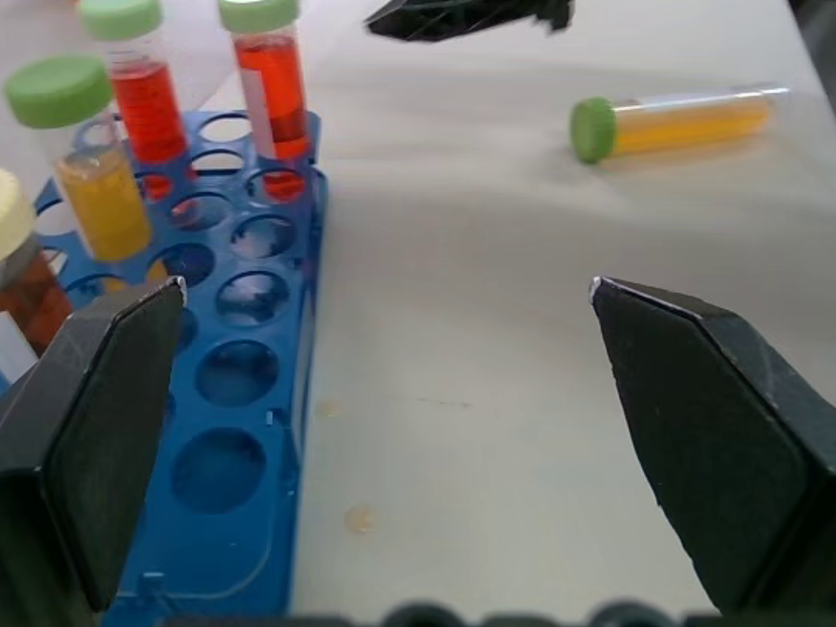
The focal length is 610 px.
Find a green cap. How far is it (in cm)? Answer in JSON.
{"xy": [56, 92], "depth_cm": 20.7}
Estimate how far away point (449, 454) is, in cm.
22.9
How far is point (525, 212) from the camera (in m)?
0.326
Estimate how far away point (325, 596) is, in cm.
19.7
